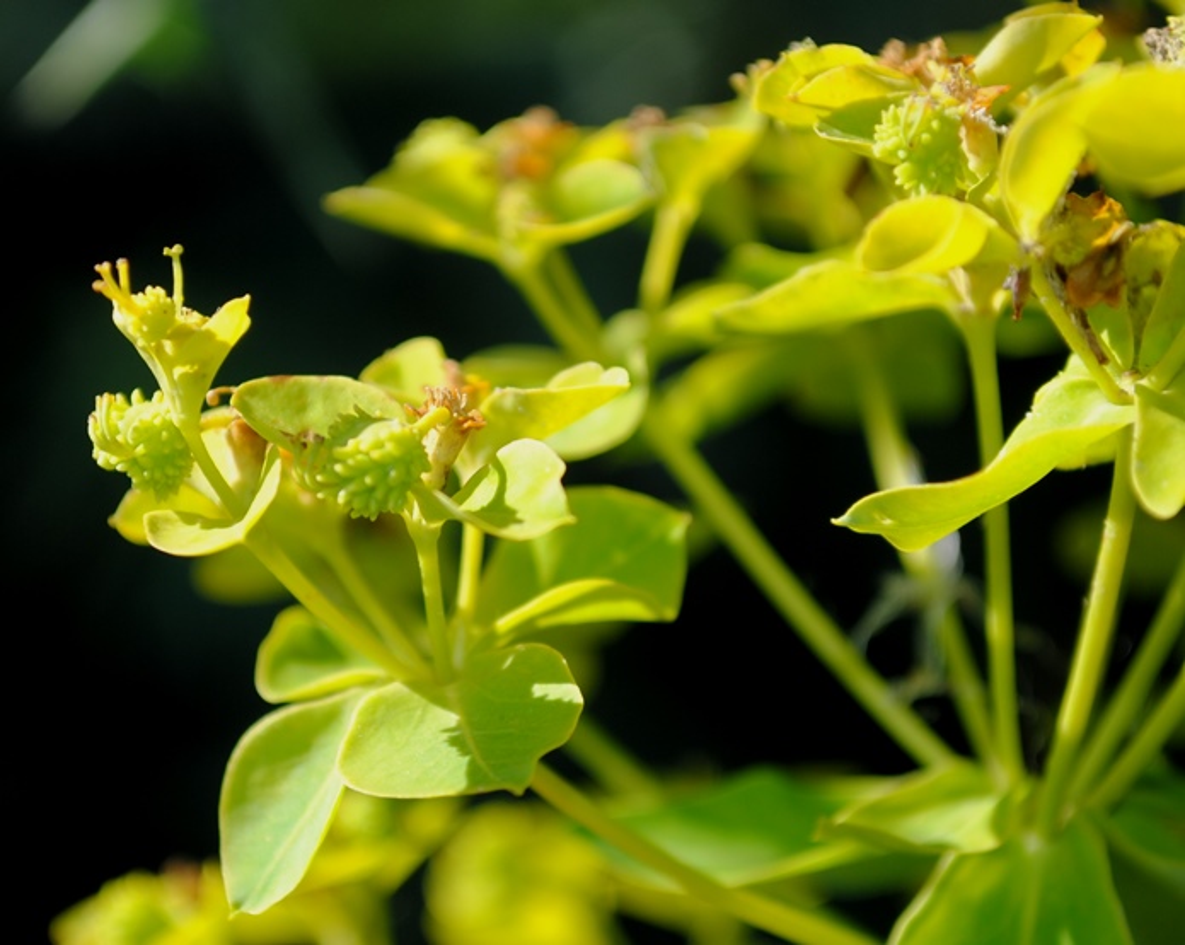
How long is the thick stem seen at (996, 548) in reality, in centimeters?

1.9 cm

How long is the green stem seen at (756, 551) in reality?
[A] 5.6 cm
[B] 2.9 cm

B

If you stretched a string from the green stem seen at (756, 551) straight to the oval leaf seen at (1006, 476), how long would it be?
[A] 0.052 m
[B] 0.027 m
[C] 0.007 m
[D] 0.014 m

B

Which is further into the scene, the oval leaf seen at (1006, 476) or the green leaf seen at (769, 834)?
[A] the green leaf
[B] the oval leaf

A

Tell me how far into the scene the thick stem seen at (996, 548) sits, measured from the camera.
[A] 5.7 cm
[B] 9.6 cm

B

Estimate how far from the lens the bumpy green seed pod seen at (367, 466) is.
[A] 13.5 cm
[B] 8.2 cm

B

